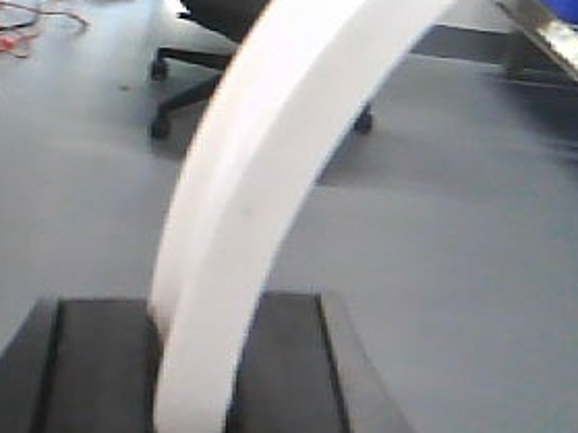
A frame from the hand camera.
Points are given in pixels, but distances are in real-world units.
The spot at pixel (x=361, y=286) and the spot at pixel (x=498, y=206) sit about 0.55 metres from each other.
The spot at pixel (x=123, y=48) and the spot at pixel (x=79, y=251) sit about 1.00 metres from each other.
The spot at pixel (x=481, y=289) and the spot at pixel (x=117, y=83) sit about 1.06 metres from each other.
